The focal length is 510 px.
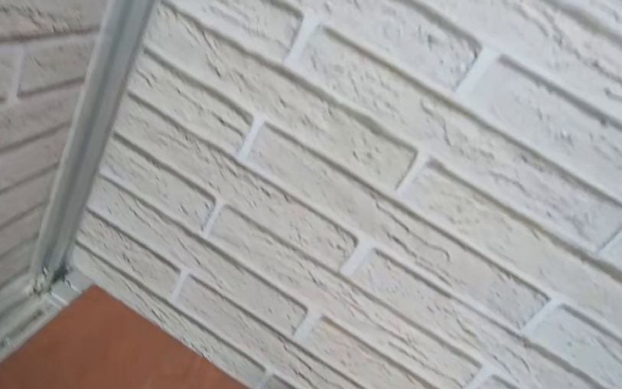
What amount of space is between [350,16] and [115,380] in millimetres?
395

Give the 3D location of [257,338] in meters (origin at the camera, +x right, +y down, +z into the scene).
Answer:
(-0.067, 0.164, 0.604)

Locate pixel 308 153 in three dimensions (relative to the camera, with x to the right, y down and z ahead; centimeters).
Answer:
(-0.8, -3.6, 54.6)

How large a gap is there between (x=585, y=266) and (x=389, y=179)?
7.46 inches

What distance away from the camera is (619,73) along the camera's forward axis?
1.619 feet

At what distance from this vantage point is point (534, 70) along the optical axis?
0.503 m

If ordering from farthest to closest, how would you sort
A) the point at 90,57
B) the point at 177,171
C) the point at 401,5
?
the point at 177,171 → the point at 401,5 → the point at 90,57

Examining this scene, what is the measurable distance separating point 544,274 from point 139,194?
1.393ft

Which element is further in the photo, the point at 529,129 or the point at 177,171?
the point at 177,171

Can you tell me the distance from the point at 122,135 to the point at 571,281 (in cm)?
47.4

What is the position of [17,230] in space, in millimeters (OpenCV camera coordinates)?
(-296, 32, 471)

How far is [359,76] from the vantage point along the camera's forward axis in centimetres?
52.4

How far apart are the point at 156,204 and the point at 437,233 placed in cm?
30.5

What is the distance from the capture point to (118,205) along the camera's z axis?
59.0 cm

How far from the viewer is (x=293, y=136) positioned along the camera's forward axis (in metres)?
0.544

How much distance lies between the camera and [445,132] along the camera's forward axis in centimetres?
52.4

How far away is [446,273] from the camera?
0.553m

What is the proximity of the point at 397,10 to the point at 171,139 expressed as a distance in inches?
9.87

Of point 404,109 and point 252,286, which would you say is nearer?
point 404,109

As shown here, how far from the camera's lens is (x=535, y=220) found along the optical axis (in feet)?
1.737

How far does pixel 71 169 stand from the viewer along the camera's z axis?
1.651 ft

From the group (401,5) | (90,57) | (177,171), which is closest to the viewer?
(90,57)

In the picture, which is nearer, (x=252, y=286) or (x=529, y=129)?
(x=529, y=129)
